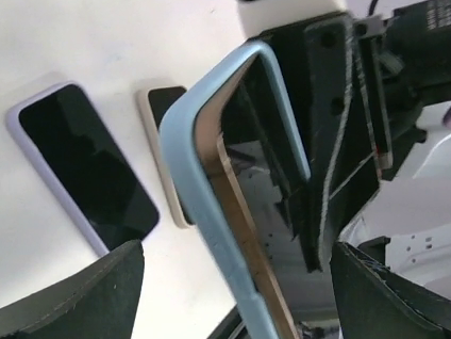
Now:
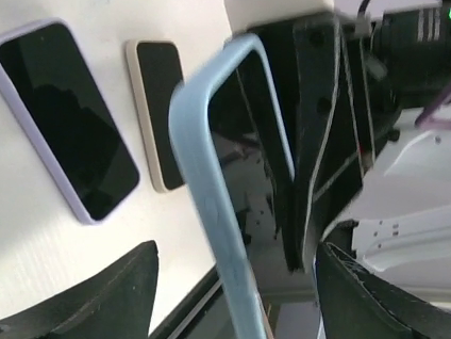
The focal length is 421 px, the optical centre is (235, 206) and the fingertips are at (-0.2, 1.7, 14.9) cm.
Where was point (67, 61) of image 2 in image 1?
[82, 115]
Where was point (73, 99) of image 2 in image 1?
[89, 143]
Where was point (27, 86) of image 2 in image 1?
[45, 142]
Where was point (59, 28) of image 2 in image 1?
[73, 89]
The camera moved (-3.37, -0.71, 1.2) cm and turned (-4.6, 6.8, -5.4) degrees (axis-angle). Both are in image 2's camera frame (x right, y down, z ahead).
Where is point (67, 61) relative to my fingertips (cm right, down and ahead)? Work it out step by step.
Match in image 1: (82, 115)
Lens distortion: small
With the camera's turn undone = (82, 115) rotated by (4.6, -6.8, 5.4) degrees = (30, 55)
Parallax in x = 30 − 67 = -37 px
Pixels from centre = 30 − 235 = -205 px
Depth = (focal length × move right − pixels from centre × move ahead) ÷ parallax = (421 × (-3.37) − (-205) × 1.2) ÷ (-37) = (-1418.77 − (-246)) ÷ (-37) = -1172.77 ÷ (-37) = 31.7 cm
Right of the camera = (x − centre x) × depth ÷ focal length = (67 − 235) × 31.7 ÷ 421 = -12.6 cm
Down from the camera = (y − centre y) × depth ÷ focal length = (61 − 206) × 31.7 ÷ 421 = -10.9 cm
Offset = (right, down, depth) − fingertips = (-12.6, -10.9, 31.7) − (-0.2, 1.7, 14.9) = (-12.4, -12.6, 16.8) cm
Is that point where the fingertips would close? no
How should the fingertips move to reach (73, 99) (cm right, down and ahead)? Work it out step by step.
Match in image 1: (89, 143)
Lens distortion: small
With the camera's turn undone = (89, 143) rotated by (4.6, -6.8, 5.4) degrees = (36, 87)
Parallax in x = 36 − 73 = -37 px
Pixels from centre = 36 − 235 = -199 px
Depth = (focal length × move right − pixels from centre × move ahead) ÷ parallax = (421 × (-3.37) − (-199) × 1.2) ÷ (-37) = (-1418.77 − (-238.8)) ÷ (-37) = -1179.97 ÷ (-37) = 31.9 cm
Right of the camera = (x − centre x) × depth ÷ focal length = (73 − 235) × 31.9 ÷ 421 = -12.3 cm
Down from the camera = (y − centre y) × depth ÷ focal length = (99 − 206) × 31.9 ÷ 421 = -8.1 cm
Offset = (right, down, depth) − fingertips = (-12.3, -8.1, 31.9) − (-0.2, 1.7, 14.9) = (-12.1, -9.8, 17.0) cm
Is that point where the fingertips would close? no
